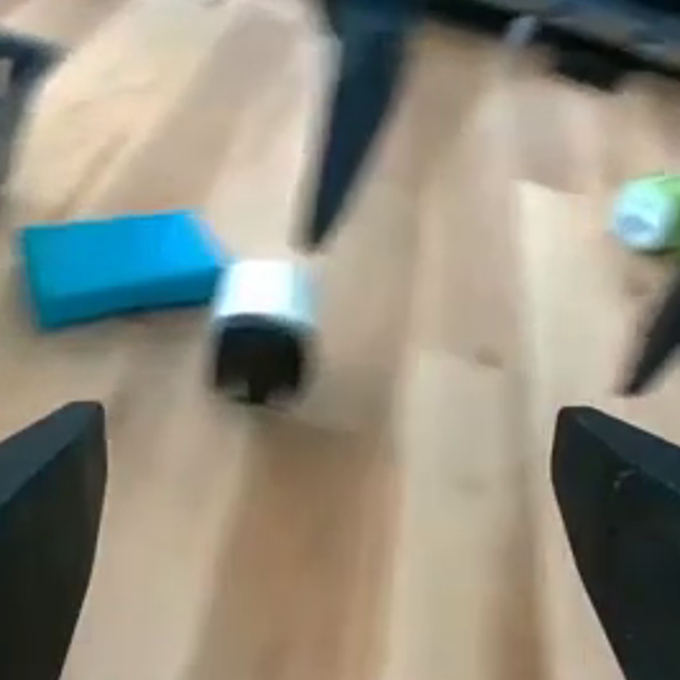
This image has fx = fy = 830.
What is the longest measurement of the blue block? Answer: close to 0.065 metres
